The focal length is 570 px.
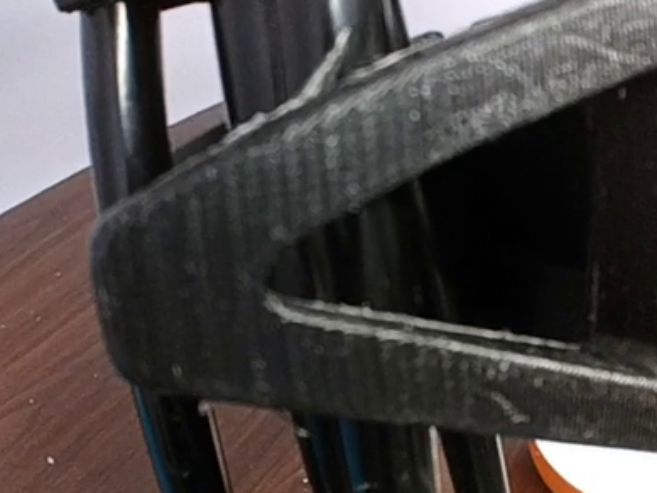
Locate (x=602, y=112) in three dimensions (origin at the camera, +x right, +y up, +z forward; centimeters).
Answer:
(3.2, 1.6, 6.1)

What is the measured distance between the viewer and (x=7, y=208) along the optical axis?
0.54 meters

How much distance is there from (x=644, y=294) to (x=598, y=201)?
0.042 feet

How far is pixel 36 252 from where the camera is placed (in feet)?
1.57

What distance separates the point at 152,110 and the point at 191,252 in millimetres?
37

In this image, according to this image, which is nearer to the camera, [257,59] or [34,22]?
[257,59]

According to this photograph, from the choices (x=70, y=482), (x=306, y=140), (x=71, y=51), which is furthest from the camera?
(x=71, y=51)

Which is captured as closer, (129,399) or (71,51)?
(129,399)

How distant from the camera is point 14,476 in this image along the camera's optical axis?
296mm

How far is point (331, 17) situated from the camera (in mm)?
55

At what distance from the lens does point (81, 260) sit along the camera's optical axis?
470 millimetres

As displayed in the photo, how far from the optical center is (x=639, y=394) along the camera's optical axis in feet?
0.18

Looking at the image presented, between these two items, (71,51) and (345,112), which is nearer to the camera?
(345,112)

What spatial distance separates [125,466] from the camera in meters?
0.31

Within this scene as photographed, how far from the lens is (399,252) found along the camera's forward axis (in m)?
0.06

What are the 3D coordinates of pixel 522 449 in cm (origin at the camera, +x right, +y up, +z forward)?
(11.9, -12.8, 32.4)

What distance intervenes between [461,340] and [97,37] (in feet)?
0.21

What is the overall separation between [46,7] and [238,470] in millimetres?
477

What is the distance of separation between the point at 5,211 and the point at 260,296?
58.9 cm

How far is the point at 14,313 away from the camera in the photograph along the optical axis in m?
0.41

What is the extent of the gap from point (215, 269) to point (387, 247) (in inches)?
0.88

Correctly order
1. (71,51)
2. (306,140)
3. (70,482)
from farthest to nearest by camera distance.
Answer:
(71,51) → (70,482) → (306,140)

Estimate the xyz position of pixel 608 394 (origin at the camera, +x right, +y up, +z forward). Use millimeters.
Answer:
(30, -16, 54)
